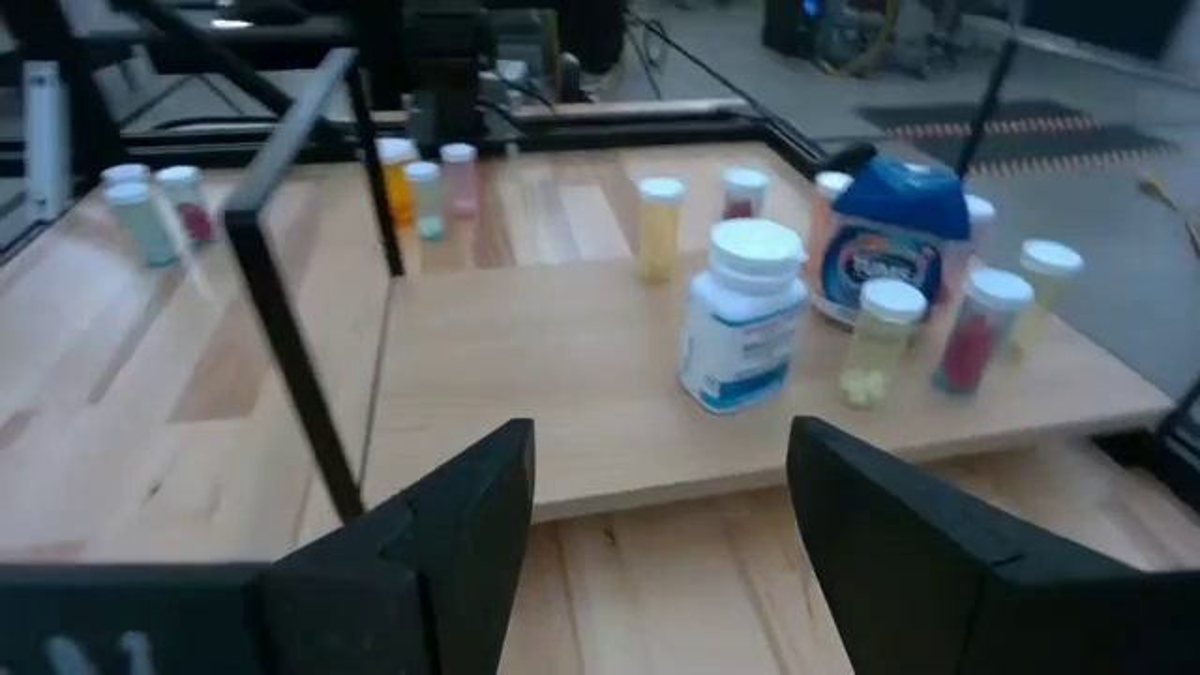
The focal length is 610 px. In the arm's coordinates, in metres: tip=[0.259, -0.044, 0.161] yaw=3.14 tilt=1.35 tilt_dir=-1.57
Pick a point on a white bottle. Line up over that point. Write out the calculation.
White bottle: pixel (747, 293)
Where the gripper would land: below the image
Gap right in the image ≈ 0.047 m
Gap up in the image ≈ 0.147 m
Image right, in the arm's axes = (cos(yaw), sin(yaw)) = (cos(3.14), sin(3.14)) = (-1.000, 0.002)
Image up, in the arm's axes = (-sin(yaw), cos(yaw)) = (-0.002, -1.000)
Move = gap right × image right + gap up × image up = 0.047 × (-1.000, 0.002) + 0.147 × (-0.002, -1.000) = (-0.047, -0.147) m
Goal = tip + move = (0.259, -0.044) + (-0.047, -0.147) = (0.212, -0.191) m
Distance to move = √((-0.047)² + (-0.147)²) = 0.154 m
Lined up before the move (within 0.02 m)? 0.154 ≥ 0.02, so no
